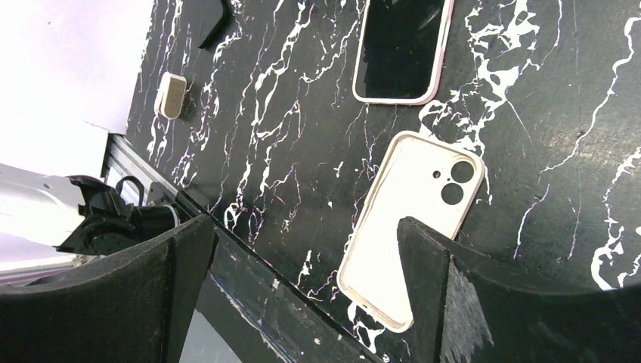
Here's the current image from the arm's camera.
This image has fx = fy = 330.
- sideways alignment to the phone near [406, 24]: Right by 8 cm
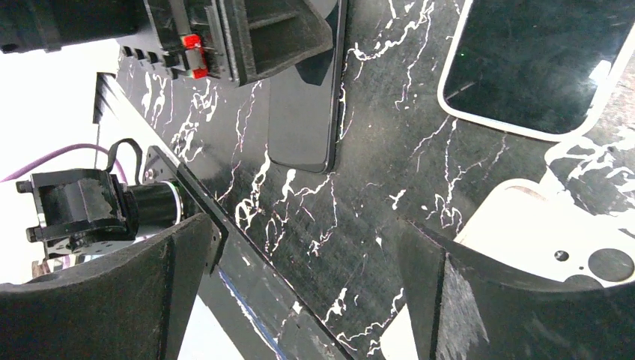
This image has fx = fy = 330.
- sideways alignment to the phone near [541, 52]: Right by 12 cm
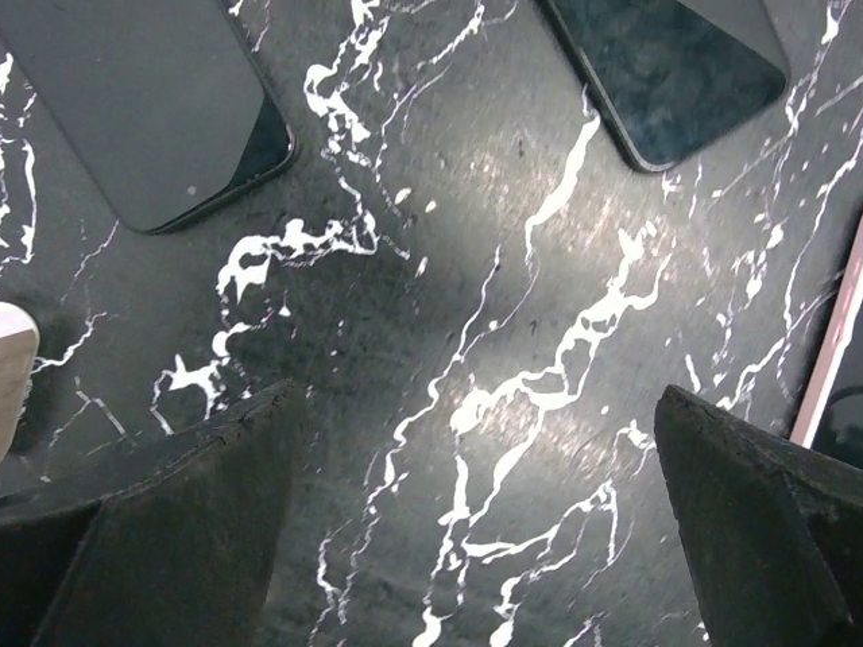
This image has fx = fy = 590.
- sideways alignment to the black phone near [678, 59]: Right by 7 cm
